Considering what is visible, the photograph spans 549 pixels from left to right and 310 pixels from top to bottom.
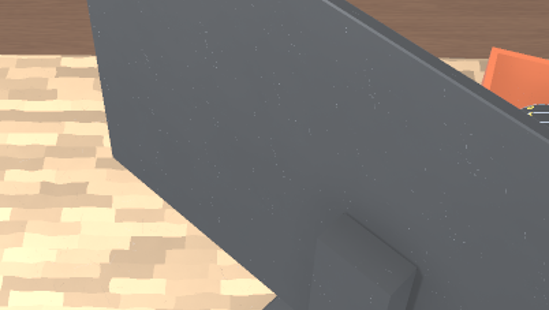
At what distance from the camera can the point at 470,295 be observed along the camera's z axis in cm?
55.5

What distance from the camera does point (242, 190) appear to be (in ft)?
2.235

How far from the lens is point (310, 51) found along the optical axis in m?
0.516

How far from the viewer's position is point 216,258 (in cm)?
89.4

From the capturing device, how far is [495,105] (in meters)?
0.443

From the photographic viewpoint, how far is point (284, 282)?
0.726m

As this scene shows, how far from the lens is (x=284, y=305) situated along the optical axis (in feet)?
2.816
